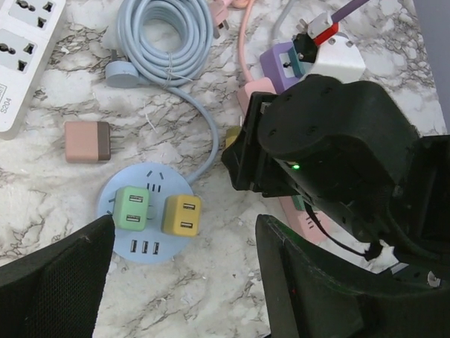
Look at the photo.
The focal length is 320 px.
Operator: How far past the fingertips, in the pointing direction, is the white power strip (centimetres)? Answer in a sentence.
Robot: Along where the gripper points, the separation between its tips and the white power strip is 20.4 cm.
Operator: how far the yellow plug seen at 183,205 from gripper fingers
(in centimetres) Answer in a sentence.
Robot: The yellow plug seen at 183,205 sits 16.3 cm from the gripper's fingertips.
Operator: You're trying to reach the white power strip. Move left or right? Answer in a sentence.
Robot: The lateral correction needed for the white power strip is to the left.
Operator: what sideways move puts the gripper in line with the round blue socket hub seen at 148,247 (centimetres)? Answer in a sentence.
Robot: The left-right offset of the round blue socket hub seen at 148,247 with respect to the end effector is 4.7 cm left.
Operator: What's the horizontal offset of the green adapter from the tool tip in this view (centimetres)? Answer in a sentence.
Robot: Seen from the wrist camera, the green adapter is offset from the fingertips by 5.5 cm left.
Operator: What's the remaining forward stroke to the round blue socket hub seen at 148,247 (centimetres)? Answer in a sentence.
Robot: In the pointing direction, the distance still to close between the jaws and the round blue socket hub seen at 148,247 is 8.3 cm.
